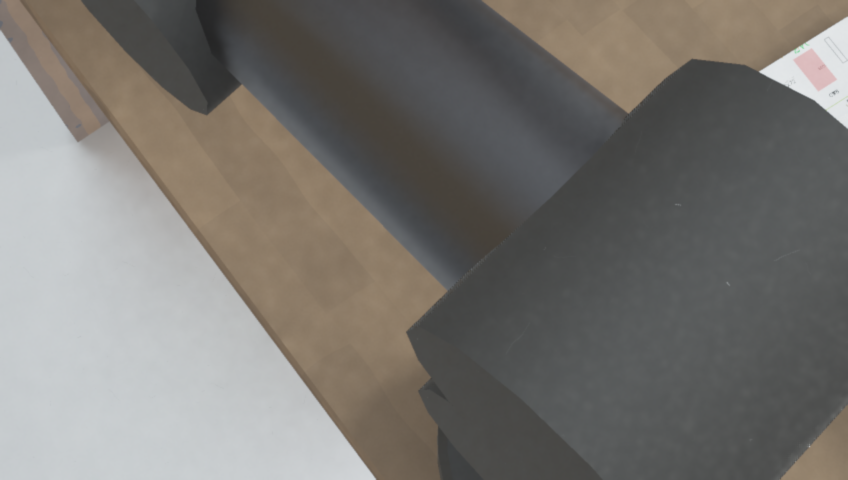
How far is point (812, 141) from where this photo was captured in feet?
1.10

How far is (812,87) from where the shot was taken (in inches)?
24.37

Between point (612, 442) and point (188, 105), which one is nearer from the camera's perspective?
point (612, 442)

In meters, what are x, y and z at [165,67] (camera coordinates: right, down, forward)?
(-0.102, -0.068, 0.515)

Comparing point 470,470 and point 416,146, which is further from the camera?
point 470,470

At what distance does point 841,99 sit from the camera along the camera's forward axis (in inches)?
24.30

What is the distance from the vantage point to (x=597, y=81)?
64.9 cm

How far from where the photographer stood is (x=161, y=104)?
0.65 metres

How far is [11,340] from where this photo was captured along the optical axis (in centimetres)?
127.3

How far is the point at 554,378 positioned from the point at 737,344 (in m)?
0.05

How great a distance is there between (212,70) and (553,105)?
0.16 m

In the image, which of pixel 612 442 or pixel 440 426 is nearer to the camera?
pixel 612 442

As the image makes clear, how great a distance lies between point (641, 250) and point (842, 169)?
0.185 feet

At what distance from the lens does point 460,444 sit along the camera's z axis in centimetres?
45.7

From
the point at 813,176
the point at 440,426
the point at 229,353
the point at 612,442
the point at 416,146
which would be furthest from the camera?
the point at 229,353

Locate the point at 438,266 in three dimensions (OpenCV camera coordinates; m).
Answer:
(0.004, 0.008, 0.395)

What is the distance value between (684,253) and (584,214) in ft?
0.10

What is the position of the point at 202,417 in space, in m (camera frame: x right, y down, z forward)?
(-0.213, 0.170, 1.251)

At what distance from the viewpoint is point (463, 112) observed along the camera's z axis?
0.39 meters

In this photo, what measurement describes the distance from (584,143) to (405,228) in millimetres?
66

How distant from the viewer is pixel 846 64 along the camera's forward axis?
62.3 cm

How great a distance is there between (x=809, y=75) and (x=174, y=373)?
2.621 ft

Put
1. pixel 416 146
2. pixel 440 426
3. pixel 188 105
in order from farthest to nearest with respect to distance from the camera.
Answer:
pixel 188 105, pixel 440 426, pixel 416 146
